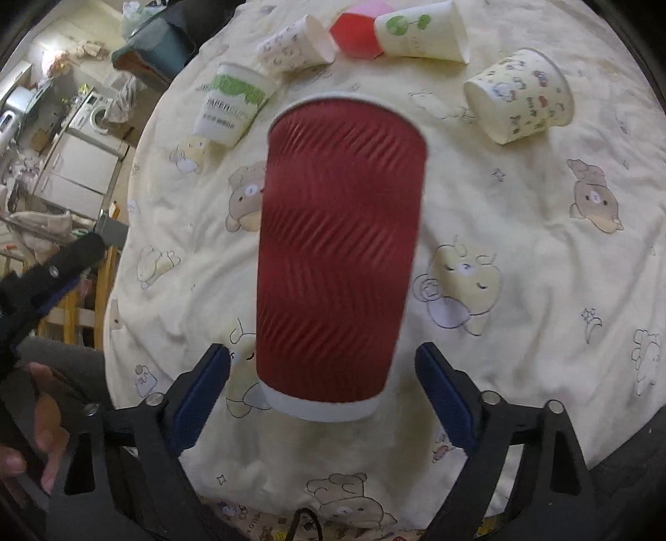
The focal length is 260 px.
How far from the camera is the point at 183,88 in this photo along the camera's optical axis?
0.275m

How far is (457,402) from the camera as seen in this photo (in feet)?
0.225

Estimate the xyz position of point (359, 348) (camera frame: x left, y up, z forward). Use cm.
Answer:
(-1.3, -2.6, 9.0)

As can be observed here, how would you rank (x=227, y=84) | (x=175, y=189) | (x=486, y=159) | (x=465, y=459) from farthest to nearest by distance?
(x=175, y=189)
(x=227, y=84)
(x=486, y=159)
(x=465, y=459)

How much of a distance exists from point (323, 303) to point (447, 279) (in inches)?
3.14

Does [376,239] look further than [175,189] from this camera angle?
No

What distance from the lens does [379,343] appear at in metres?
0.093

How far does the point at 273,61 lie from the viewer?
0.679 feet

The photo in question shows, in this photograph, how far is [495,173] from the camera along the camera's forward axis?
0.136m

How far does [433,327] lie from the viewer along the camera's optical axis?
0.416ft

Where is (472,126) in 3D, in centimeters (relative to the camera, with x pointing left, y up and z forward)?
(-11.3, 11.4, 14.5)

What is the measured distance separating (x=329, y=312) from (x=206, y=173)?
9.37 inches

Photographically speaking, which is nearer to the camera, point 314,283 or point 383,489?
point 314,283

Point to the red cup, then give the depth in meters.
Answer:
[339,258], 0.088 meters

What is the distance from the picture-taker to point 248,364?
0.502 ft

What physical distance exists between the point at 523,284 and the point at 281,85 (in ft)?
1.000

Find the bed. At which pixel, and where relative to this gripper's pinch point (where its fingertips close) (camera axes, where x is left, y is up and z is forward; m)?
[520, 232], offset (-0.123, 0.064, -0.005)

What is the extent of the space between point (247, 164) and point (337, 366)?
0.661 feet

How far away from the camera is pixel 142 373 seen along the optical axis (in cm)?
16.8
